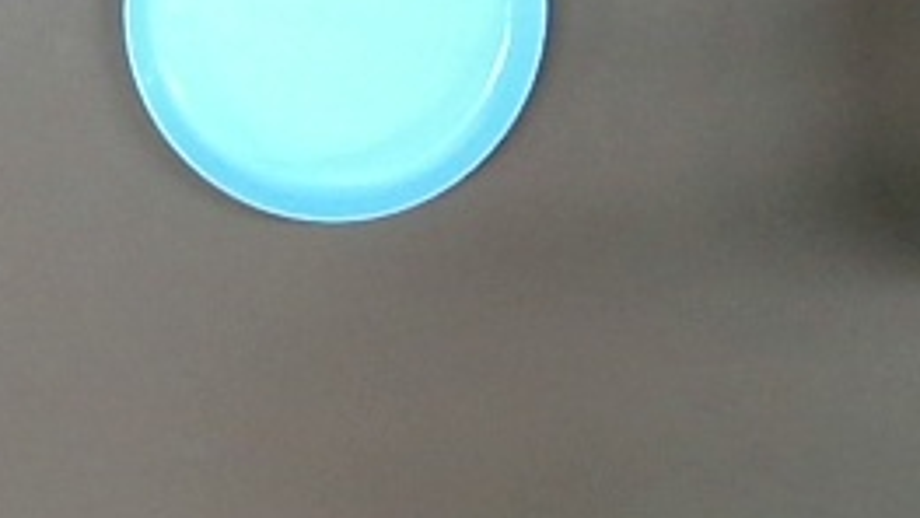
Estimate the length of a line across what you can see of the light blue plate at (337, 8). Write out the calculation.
Physical span: about 18.4 cm
Opposite edges: (127, 10), (543, 10)
Span in pixels = 543 - 127 = 416 px
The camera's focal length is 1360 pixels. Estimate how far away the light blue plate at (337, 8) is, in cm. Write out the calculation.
Distance = focal length * physical span / span in pixels = 1360 * 18.4 / 416 = 60.2 cm
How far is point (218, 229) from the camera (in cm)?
63.5
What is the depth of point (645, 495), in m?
0.657
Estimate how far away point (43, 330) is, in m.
0.646
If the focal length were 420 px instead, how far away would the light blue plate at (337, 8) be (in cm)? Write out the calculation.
Distance = focal length * physical span / span in pixels = 420 * 18.4 / 416 = 18.6 cm
